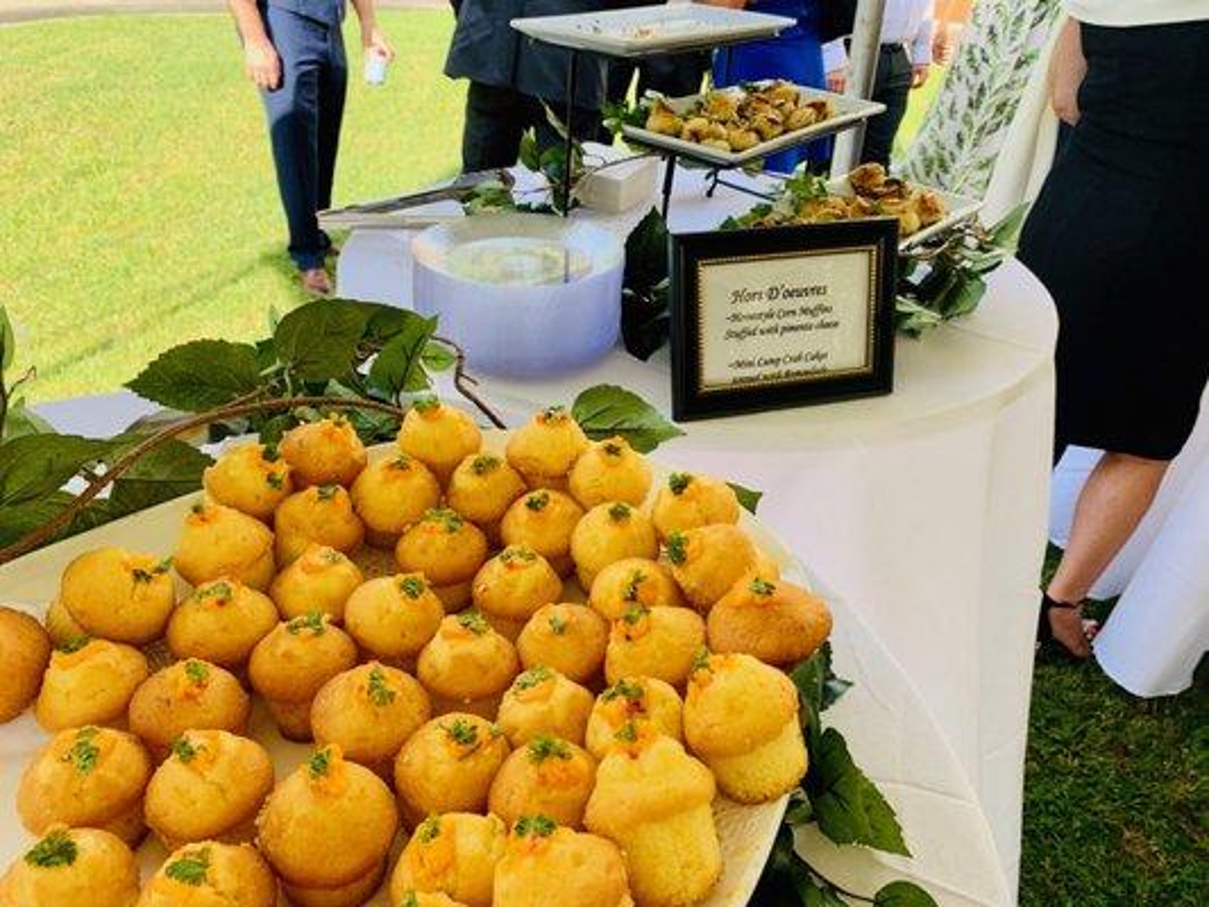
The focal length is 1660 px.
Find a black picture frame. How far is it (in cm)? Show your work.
Pixel: (779, 252)
Endpoints: (672, 357), (897, 268)
Size in pixels = √((897 − 672)² + (357 − 268)²) = 242 px
True size ≈ 20.6 cm
Distance = focal length × true size / size in pixels = 1660 × 20.6 / 242 = 141.3 cm
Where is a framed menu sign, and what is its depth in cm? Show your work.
Pixel: (781, 316)
Endpoints: (672, 350), (894, 280)
Size in pixels = √((894 − 672)² + (350 − 280)²) = 233 px
True size ≈ 20.0 cm
Distance = focal length × true size / size in pixels = 1660 × 20.0 / 233 = 142.5 cm
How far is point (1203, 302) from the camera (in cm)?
185.2
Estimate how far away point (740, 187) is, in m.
2.00
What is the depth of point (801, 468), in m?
1.43
